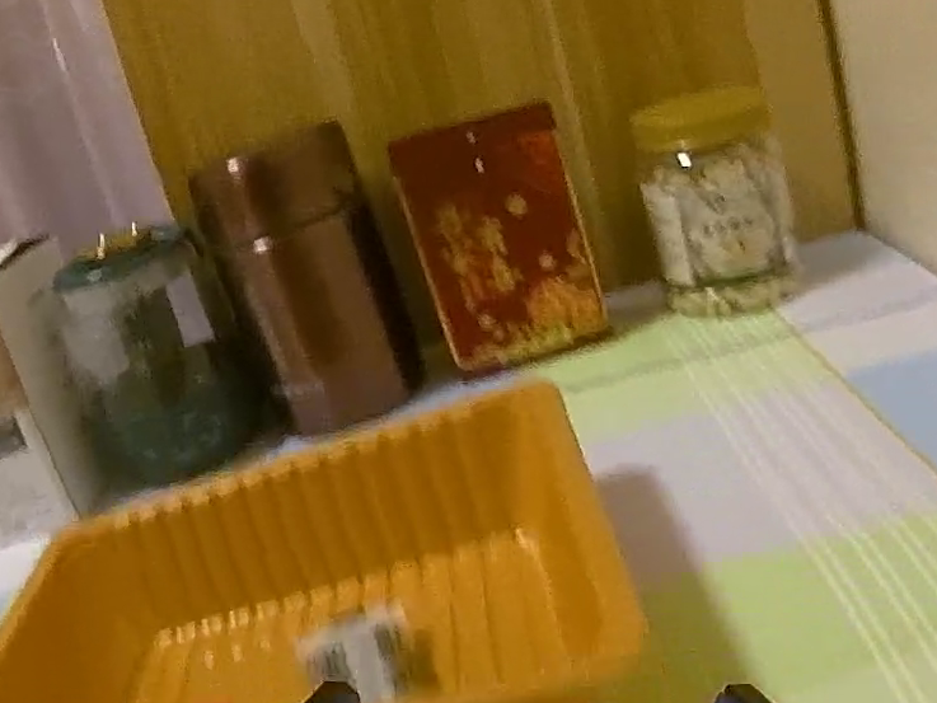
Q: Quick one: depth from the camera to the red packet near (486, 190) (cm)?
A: Approximately 57.0 centimetres.
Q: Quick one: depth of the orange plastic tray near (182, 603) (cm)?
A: Approximately 45.3 centimetres.
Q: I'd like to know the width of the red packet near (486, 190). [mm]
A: Something like 103 millimetres.
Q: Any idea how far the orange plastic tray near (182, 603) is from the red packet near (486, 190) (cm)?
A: Just about 30.4 centimetres.
